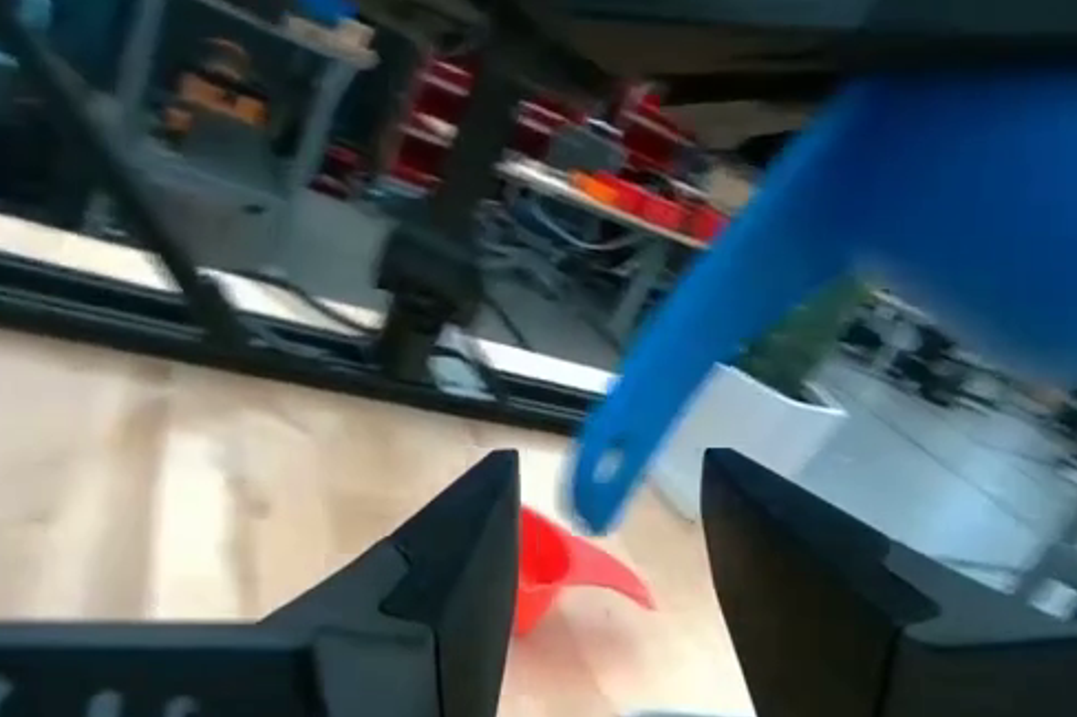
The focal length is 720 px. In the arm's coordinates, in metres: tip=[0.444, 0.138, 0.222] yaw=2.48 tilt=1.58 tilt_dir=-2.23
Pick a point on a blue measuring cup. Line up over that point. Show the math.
Blue measuring cup: pixel (1025, 193)
Where the gripper would land: (609, 476)
Gap right in the image ≈ 0.026 m
Gap up in the image ≈ -0.013 m (measured parallel to the ground, though from here the point appears above the landing spot)
Image right, in the arm's axes = (cos(yaw), sin(yaw)) = (cos(2.48), sin(2.48)) = (-0.789, 0.614)
Image up, in the arm's axes = (-sin(yaw), cos(yaw)) = (-0.614, -0.789)
Move = gap right × image right + gap up × image up = 0.026 × (-0.789, 0.614) + (-0.013) × (-0.614, -0.789) = (-0.013, 0.026) m
Goal = tip + move = (0.444, 0.138) + (-0.013, 0.026) = (0.431, 0.164) m
Distance to move = √((-0.013)² + 0.026²) = 0.029 m
Lined up to begin with (within 0.02 m)? 0.029 ≥ 0.02, so no
